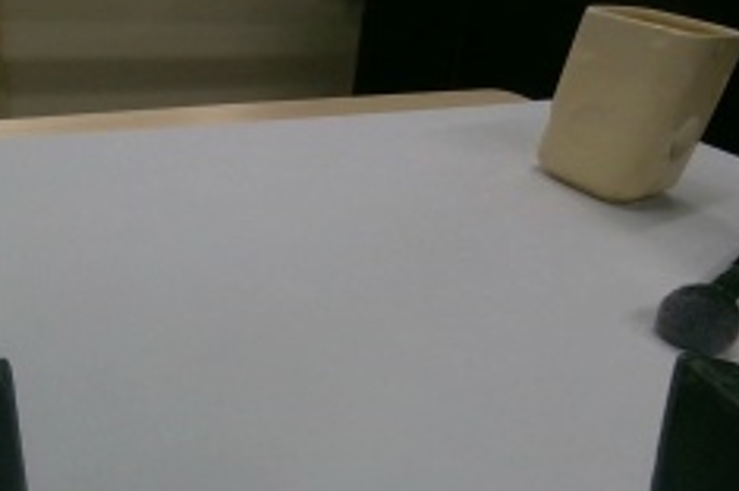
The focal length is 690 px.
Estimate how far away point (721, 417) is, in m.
0.08
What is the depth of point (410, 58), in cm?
139.4
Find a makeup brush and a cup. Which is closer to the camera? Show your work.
Makeup brush: at (699, 322), depth ≈ 30.8 cm
Cup: at (652, 61), depth ≈ 40.7 cm
Depths: 30.8 < 40.7
Answer: makeup brush
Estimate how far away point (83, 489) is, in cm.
20.4
